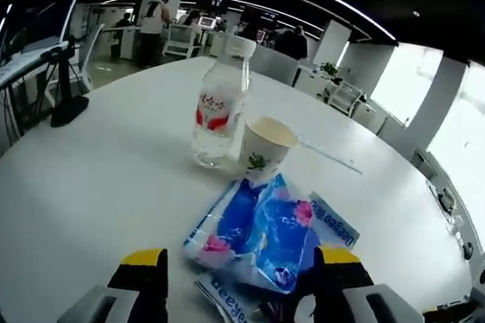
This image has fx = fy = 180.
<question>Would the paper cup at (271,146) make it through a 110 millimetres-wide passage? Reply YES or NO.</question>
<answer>YES</answer>
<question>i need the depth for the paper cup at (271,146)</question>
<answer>roughly 20.7 centimetres</answer>
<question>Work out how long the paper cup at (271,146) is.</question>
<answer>roughly 8.5 centimetres</answer>
